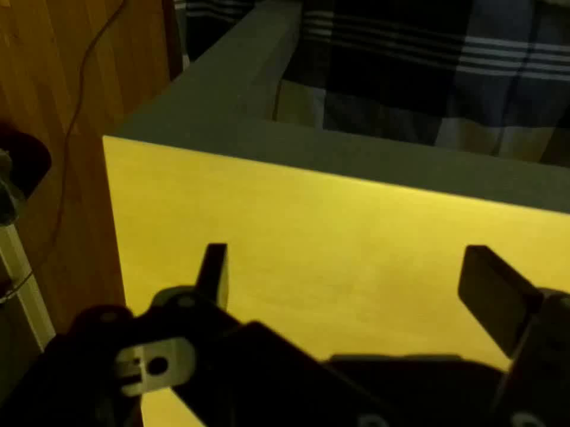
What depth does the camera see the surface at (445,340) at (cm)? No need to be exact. Maybe 25 cm.
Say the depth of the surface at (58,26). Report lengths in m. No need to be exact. 1.19 m.
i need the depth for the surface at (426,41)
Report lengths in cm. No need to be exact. 50 cm, roughly.
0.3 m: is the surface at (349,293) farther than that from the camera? Nope
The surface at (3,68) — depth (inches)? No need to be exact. Maybe 51 in.
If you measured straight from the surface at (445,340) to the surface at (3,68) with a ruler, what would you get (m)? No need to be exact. Somewhere around 1.50 m.
